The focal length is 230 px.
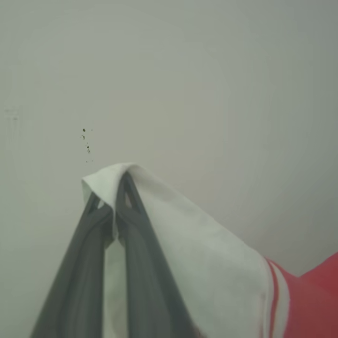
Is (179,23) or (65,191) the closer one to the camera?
(65,191)

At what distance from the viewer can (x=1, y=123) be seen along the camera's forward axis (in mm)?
321

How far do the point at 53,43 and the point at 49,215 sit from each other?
290 millimetres

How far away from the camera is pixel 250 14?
0.547 meters

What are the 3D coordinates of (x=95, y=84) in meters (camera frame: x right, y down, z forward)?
(-0.135, -0.157, 0.404)

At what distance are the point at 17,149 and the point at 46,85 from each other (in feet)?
0.389

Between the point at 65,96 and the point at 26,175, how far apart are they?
0.162 m

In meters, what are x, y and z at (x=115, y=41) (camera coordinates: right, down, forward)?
(-0.100, -0.243, 0.416)

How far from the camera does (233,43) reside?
1.763 ft

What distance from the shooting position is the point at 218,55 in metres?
0.529

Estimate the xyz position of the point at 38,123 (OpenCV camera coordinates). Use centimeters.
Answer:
(-21.8, -7.7, 35.2)

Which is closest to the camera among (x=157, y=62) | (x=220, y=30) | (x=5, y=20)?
(x=5, y=20)

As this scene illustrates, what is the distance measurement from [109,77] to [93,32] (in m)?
0.084

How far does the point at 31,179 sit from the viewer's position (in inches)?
11.53

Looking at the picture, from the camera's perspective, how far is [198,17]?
1.627 ft

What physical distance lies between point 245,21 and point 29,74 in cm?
48.3

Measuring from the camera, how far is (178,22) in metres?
0.477

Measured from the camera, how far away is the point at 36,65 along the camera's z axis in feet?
1.133

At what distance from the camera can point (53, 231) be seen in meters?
0.298

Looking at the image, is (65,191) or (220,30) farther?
(220,30)

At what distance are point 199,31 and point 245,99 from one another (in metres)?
0.186

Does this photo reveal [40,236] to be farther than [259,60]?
No

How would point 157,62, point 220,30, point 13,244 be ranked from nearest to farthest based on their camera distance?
point 13,244 < point 157,62 < point 220,30
